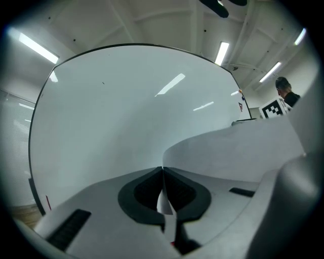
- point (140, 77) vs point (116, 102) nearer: Point (116, 102)
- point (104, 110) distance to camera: 0.151 metres
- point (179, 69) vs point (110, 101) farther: Point (179, 69)
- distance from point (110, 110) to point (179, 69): 0.266 metres
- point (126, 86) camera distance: 0.173 metres
